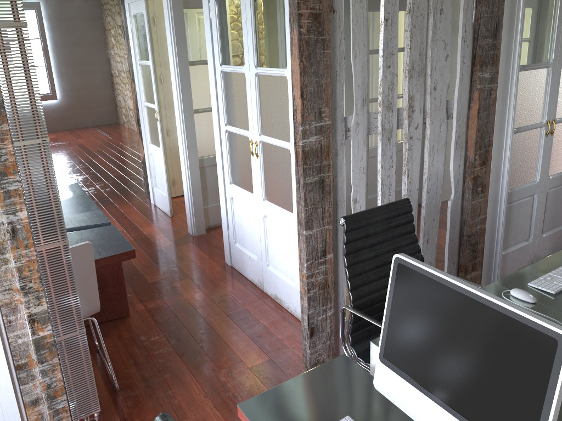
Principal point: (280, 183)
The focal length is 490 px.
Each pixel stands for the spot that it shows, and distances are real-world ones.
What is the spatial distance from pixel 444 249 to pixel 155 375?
2.56 metres

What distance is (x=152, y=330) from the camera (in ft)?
10.4

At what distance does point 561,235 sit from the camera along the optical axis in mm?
3915

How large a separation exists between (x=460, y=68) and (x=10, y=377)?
8.85ft

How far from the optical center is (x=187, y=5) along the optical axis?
4.21 m

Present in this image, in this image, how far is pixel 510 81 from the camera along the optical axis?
3015 mm

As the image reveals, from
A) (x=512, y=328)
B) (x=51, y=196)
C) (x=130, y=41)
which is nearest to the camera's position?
(x=512, y=328)

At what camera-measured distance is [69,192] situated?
394 centimetres

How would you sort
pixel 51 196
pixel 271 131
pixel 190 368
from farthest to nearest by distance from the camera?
pixel 271 131, pixel 190 368, pixel 51 196

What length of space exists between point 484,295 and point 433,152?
6.05ft

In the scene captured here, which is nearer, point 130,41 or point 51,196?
point 51,196

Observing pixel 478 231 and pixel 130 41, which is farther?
pixel 130 41

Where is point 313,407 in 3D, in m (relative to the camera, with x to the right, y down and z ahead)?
(0.10, 0.67, 1.46)

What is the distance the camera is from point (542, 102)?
3371mm

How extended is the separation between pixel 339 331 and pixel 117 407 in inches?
48.9

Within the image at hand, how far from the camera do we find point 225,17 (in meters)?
3.28

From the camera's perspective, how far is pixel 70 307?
6.35 feet

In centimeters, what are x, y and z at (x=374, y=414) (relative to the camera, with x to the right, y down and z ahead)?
(27, 68, 142)

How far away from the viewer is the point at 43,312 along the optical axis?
6.22ft

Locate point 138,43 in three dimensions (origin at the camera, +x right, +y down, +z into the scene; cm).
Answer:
(-147, -144, 499)

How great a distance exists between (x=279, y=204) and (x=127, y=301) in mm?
1246

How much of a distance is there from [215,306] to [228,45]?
5.95 feet

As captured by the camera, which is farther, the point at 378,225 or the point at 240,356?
the point at 240,356
